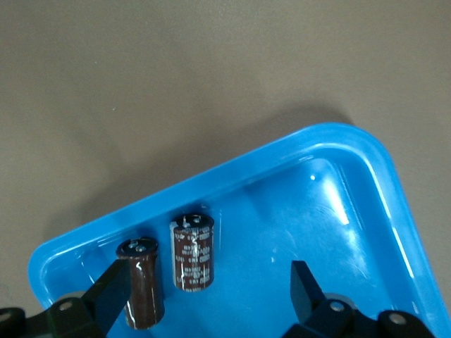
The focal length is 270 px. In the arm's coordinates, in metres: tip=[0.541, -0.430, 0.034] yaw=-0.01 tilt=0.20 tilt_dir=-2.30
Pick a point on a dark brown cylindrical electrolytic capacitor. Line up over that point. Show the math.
Dark brown cylindrical electrolytic capacitor: pixel (192, 230)
Where the gripper would land: (217, 253)
Gap right in the image ≈ -0.013 m
Gap up in the image ≈ 0.023 m
Image right, in the arm's axes = (cos(yaw), sin(yaw)) = (cos(-0.01), sin(-0.01)) = (1.000, -0.010)
Image up, in the arm's axes = (-sin(yaw), cos(yaw)) = (0.010, 1.000)
Move = gap right * image right + gap up * image up = -0.013 * (1.000, -0.010) + 0.023 * (0.010, 1.000) = (-0.013, 0.023) m
Goal = tip + move = (0.541, -0.430) + (-0.013, 0.023) = (0.528, -0.407) m
Distance to move = sqrt((-0.013)^2 + 0.023^2) = 0.026 m
Already lined up (within 0.02 m)? 0.026 >= 0.02, so no
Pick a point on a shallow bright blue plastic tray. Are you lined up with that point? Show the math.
Shallow bright blue plastic tray: pixel (315, 197)
Where the gripper would land: (217, 253)
Gap right in the image ≈ 0.066 m
Gap up in the image ≈ 0.039 m
Image right, in the arm's axes = (cos(yaw), sin(yaw)) = (cos(-0.01), sin(-0.01)) = (1.000, -0.010)
Image up, in the arm's axes = (-sin(yaw), cos(yaw)) = (0.010, 1.000)
Move = gap right * image right + gap up * image up = 0.066 * (1.000, -0.010) + 0.039 * (0.010, 1.000) = (0.066, 0.038) m
Goal = tip + move = (0.541, -0.430) + (0.066, 0.038) = (0.607, -0.392) m
Distance to move = sqrt(0.066^2 + 0.038^2) = 0.076 m
Lined up (within 0.02 m)? 0.076 >= 0.02, so no
